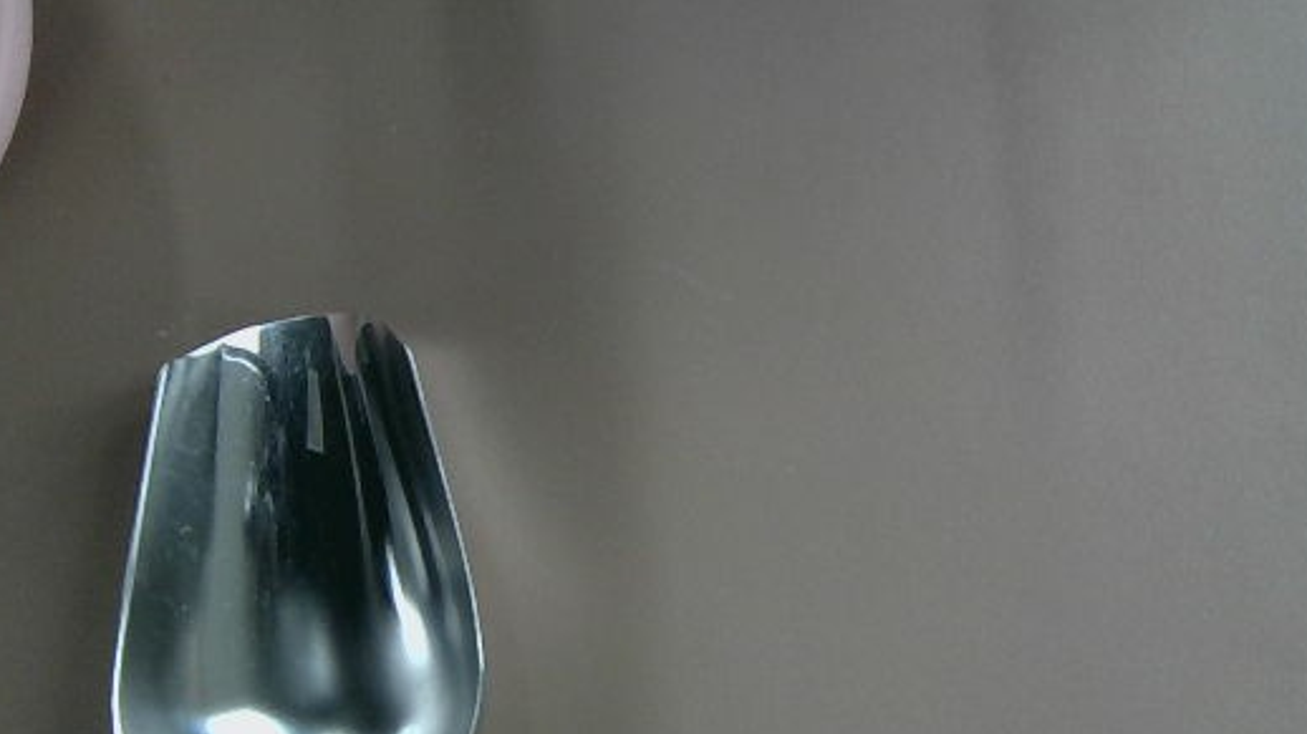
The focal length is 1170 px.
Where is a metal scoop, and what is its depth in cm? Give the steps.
Pixel: (301, 646)
Edge pixels: (117, 670), (480, 670)
Size in pixels = 480 - 117 = 363 px
True size ~ 9.3 cm
Depth = focal length * true size / size in pixels = 1170 * 9.3 / 363 = 30.0 cm
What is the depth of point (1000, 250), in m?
0.33
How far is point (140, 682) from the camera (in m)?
0.30
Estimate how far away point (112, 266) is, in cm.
33.3
